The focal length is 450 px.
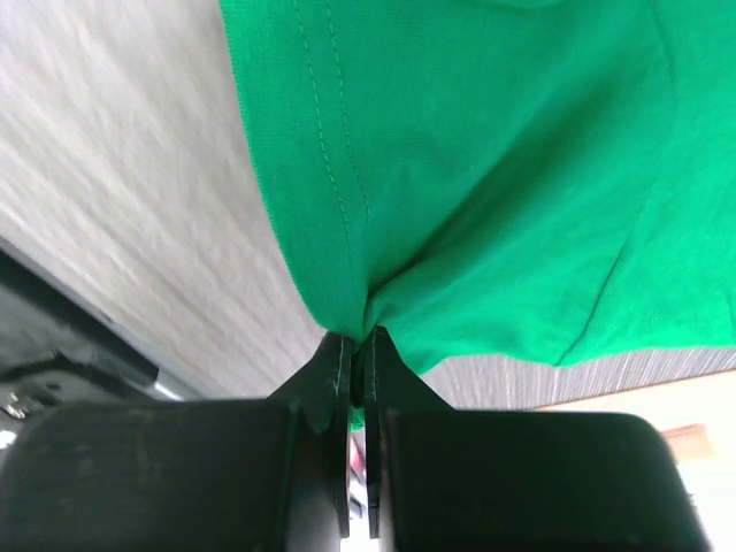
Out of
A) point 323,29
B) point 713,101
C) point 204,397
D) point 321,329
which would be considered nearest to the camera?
point 323,29

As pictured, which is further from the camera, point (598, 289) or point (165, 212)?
point (598, 289)

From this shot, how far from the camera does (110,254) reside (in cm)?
15.1

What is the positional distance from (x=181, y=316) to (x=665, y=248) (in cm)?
19.0

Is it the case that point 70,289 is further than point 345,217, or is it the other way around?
point 70,289

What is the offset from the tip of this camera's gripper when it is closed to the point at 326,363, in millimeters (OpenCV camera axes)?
(-7, 2, -48)

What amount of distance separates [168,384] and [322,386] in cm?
17.2

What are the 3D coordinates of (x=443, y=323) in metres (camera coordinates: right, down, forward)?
(0.030, 0.019, 0.183)

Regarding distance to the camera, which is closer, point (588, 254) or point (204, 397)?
point (588, 254)

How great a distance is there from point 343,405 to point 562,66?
0.096 m

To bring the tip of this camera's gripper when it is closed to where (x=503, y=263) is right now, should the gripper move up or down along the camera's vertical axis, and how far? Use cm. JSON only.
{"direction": "up", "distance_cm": 2.2}

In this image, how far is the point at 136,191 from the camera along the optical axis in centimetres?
13.1

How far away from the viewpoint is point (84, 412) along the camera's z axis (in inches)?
1.33

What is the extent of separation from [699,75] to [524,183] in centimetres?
5.0

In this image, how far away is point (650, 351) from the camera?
0.804ft

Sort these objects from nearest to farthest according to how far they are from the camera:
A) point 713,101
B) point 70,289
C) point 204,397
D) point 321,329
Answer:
point 713,101 < point 70,289 < point 321,329 < point 204,397

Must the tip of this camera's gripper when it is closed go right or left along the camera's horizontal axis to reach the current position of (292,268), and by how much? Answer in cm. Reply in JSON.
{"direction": "left", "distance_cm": 2.3}

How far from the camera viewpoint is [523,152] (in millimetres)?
132

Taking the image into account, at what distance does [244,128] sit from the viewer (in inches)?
4.58

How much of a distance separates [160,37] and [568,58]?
3.76 inches

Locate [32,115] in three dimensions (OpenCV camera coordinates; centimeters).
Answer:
(-8.3, -4.0, 11.0)

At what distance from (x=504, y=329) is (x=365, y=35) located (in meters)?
0.141

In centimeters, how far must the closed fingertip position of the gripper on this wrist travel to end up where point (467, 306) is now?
5.0

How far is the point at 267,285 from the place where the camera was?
0.560 feet

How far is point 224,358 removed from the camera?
21.0 cm

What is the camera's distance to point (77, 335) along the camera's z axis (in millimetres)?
184

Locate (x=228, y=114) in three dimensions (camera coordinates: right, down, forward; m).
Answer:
(-0.036, -0.041, 0.115)
